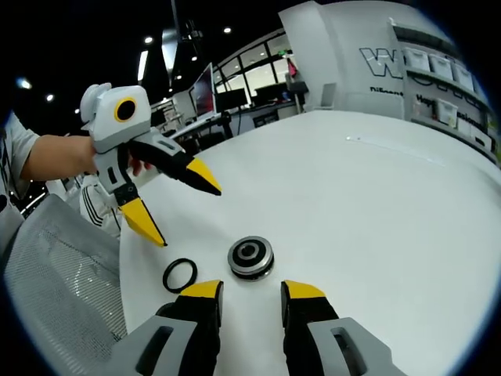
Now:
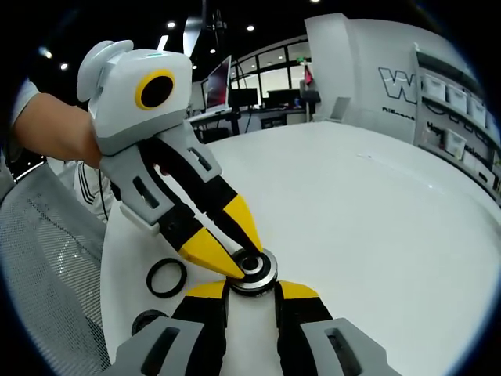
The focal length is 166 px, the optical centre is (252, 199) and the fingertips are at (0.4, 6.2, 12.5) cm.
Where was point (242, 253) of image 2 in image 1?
[240, 243]
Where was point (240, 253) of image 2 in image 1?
[238, 244]
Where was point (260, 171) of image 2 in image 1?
[253, 168]
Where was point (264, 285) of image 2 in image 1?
[261, 267]
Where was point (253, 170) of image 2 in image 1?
[247, 169]
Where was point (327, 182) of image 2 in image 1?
[318, 169]
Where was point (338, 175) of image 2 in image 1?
[329, 162]
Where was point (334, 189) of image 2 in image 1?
[325, 175]
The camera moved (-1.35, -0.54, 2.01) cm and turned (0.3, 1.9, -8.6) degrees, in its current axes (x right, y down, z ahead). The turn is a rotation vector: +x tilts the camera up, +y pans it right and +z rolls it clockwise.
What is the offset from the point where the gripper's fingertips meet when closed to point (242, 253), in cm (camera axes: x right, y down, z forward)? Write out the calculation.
In image 1: (240, 243)
Lens distortion: small
Without the rotation = (240, 243) rotated by (-0.3, -1.9, 8.6) degrees = (228, 241)
Shift in x = 228 - 242 = -14 px
Pixels from centre = 228 - 252 = -24 px
Depth = (focal length × move right - pixels from centre × move ahead) / shift = (166 × (-1.35) - (-24) × 2.01) / (-14) = (-224.1 - (-48.24)) / (-14) = -175.86 / (-14) = 12.6 cm
Right of the camera ≈ -0.8 cm
Down from the camera ≈ 4.3 cm
Offset = (right, down, depth) - fingertips = (-0.8, 4.3, 12.6) - (0.4, 6.2, 12.5) = (-1.2, -1.9, 0.1) cm
Would the fingertips close on that exact spot? no
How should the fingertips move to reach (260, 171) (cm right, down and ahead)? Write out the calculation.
In image 1: (253, 168)
Lens distortion: small
Without the rotation = (253, 168) rotated by (-0.3, -1.9, 8.6) degrees = (252, 169)
Shift in x = 252 - 260 = -8 px, too small to triangulate
Depth by eye ≈ 31.9 cm
Right of the camera = (x - centre x) × depth / focal length = (260 - 252) × 31.9 / 166 = 1.5 cm
Down from the camera = (y - centre y) × depth / focal length = (171 - 199) × 31.9 / 166 = -5.4 cm
Offset = (right, down, depth) - fingertips = (1.5, -5.4, 31.9) - (0.4, 6.2, 12.5) = (1.1, -11.6, 19.4) cm
Would the fingertips close on that exact spot? no
